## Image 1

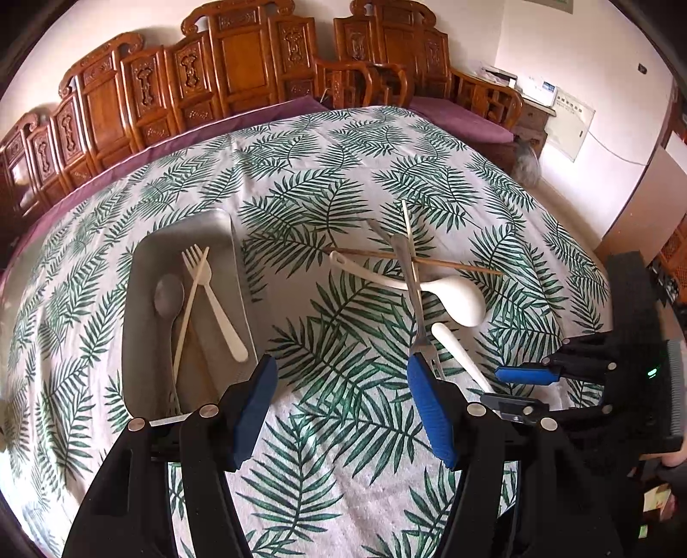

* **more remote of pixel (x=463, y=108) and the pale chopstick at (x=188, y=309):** Pixel (x=463, y=108).
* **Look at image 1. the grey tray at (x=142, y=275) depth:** 0.225 m.
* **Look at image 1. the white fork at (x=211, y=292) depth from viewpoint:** 0.248 m.
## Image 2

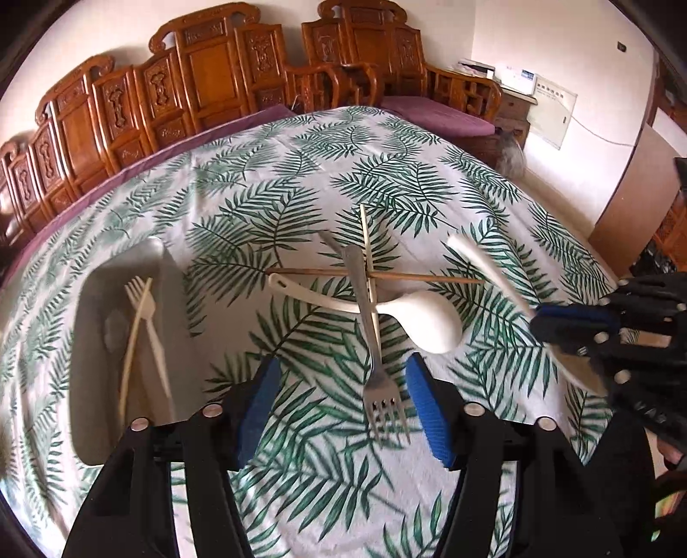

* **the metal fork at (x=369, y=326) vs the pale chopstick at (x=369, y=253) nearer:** The metal fork.
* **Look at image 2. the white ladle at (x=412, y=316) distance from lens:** 0.198 m.
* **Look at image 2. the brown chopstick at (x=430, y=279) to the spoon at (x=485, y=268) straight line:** 0.102 m.
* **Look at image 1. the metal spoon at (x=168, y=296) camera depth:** 0.233 m.
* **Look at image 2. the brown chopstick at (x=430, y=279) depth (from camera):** 0.243 m.
